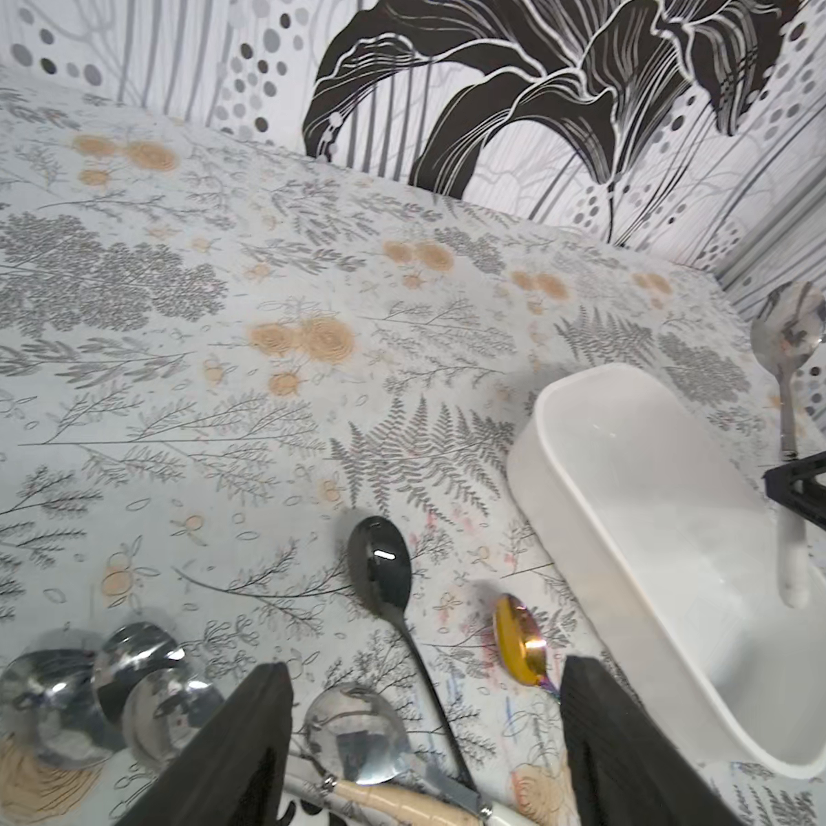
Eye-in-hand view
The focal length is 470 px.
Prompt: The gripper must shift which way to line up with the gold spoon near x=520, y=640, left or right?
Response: right

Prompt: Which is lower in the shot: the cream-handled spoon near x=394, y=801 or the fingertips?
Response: The cream-handled spoon near x=394, y=801.

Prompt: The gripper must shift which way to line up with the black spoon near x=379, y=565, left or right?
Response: left

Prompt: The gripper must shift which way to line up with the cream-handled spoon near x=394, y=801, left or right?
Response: left

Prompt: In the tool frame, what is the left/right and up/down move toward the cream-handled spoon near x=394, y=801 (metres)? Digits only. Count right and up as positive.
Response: (-0.012, -0.160)

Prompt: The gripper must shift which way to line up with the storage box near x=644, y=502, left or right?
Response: right

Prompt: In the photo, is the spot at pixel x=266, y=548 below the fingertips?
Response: No.

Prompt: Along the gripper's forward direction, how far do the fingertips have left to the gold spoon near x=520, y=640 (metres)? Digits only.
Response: 0.121

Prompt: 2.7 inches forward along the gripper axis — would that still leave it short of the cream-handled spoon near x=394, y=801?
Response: No.

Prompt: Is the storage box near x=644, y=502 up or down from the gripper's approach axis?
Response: down

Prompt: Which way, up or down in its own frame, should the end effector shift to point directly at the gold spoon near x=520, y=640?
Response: down

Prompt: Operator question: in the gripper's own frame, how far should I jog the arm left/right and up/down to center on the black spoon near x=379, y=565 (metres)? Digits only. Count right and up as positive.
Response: (-0.022, -0.096)

